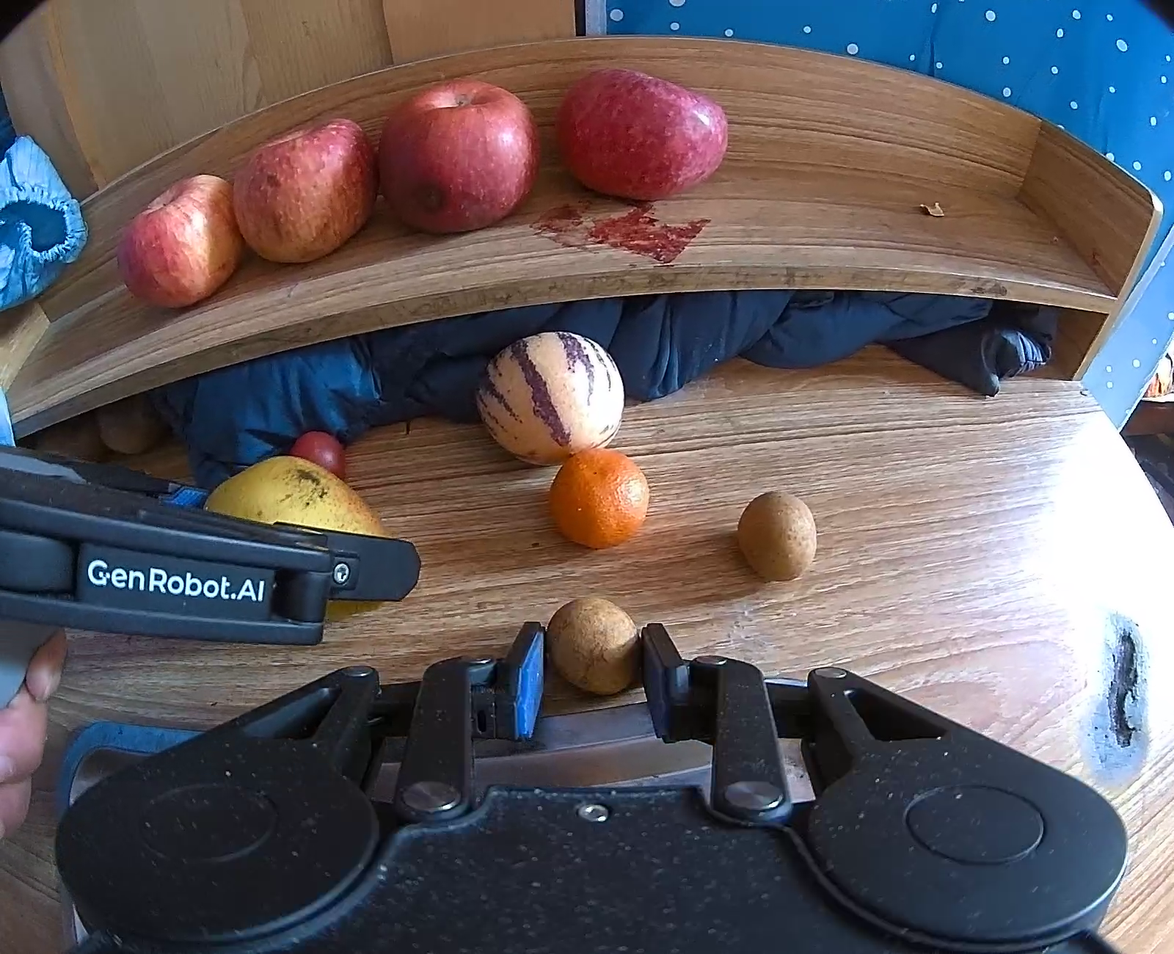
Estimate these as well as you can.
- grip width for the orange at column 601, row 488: 1.3 inches.
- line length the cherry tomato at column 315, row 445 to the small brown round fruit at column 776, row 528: 6.9 inches.
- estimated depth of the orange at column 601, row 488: 6.8 inches.
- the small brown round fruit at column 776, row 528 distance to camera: 6.5 inches.
